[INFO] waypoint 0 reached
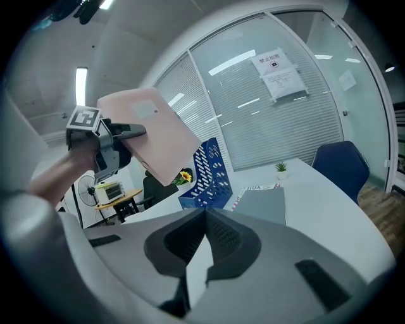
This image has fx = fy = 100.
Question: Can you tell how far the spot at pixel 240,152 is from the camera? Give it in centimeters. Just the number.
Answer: 84

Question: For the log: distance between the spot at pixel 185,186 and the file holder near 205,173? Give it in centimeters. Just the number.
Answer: 26

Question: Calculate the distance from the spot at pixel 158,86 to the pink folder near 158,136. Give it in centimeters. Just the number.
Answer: 160

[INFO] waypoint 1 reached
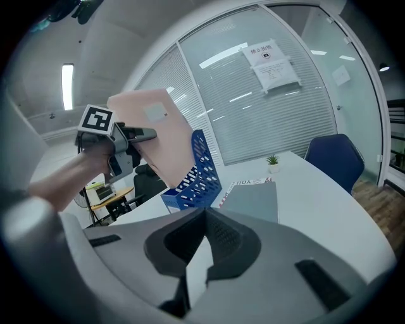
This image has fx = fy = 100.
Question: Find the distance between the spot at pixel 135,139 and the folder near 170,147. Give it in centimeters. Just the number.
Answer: 11

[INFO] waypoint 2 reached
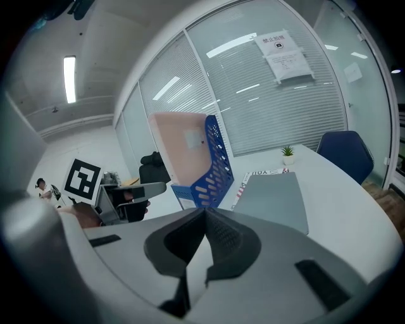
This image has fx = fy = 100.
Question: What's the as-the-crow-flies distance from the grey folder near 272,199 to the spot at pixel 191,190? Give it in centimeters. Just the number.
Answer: 20

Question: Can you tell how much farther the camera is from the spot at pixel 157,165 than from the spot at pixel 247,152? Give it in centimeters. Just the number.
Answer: 34

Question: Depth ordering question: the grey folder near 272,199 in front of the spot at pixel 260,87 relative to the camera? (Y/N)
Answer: Y

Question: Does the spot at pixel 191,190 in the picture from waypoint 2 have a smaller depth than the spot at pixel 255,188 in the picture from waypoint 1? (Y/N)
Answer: Y

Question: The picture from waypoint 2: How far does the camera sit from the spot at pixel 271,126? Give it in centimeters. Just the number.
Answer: 63

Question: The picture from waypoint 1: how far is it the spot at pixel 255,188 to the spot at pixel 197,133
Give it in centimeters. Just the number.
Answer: 31

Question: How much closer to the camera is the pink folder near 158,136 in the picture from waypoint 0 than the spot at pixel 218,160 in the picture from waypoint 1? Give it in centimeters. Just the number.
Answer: 63

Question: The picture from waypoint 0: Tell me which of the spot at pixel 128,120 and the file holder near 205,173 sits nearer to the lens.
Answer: spot at pixel 128,120

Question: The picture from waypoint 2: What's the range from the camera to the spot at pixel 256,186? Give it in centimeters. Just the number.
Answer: 25

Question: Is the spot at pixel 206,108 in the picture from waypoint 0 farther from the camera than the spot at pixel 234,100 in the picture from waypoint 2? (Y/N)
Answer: Y

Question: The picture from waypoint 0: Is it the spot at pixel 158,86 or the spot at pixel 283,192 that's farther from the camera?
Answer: spot at pixel 158,86

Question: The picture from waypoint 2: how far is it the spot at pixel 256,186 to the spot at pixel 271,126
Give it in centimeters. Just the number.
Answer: 63

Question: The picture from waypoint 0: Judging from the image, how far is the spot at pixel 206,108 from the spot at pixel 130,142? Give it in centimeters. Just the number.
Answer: 89

